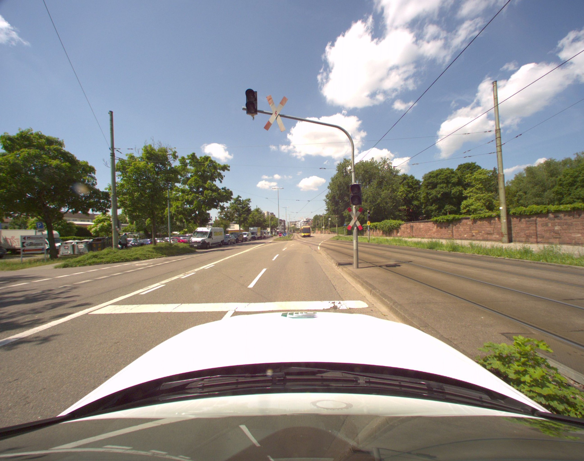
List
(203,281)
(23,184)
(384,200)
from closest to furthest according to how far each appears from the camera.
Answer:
(203,281)
(23,184)
(384,200)

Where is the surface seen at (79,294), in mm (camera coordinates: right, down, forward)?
(-5825, 1730, 5871)

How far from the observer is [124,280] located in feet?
25.3

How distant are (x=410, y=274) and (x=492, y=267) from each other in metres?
3.17

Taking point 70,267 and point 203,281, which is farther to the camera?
point 70,267

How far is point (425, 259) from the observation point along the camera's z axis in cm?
943

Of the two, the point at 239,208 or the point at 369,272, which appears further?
the point at 239,208

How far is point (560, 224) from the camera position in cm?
1192

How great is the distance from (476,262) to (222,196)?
86.9ft

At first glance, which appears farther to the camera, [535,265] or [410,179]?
[410,179]

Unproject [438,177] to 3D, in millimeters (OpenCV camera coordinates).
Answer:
(46139, -16599, 71036)

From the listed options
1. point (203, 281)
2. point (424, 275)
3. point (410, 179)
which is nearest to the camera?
point (424, 275)

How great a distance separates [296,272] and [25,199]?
72.2ft

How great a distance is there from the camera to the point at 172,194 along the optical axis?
86.3 feet

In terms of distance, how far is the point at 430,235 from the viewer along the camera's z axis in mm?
23540

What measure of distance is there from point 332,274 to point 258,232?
4941 centimetres

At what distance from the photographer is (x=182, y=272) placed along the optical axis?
8.93 meters

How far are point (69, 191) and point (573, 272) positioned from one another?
98.3ft

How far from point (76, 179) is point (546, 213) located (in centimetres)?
3196

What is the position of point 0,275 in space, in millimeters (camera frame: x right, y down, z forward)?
(-14527, 2267, 10736)

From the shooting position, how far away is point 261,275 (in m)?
7.58

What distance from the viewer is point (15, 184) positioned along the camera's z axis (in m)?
14.3

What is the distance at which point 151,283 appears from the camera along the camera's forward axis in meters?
6.84
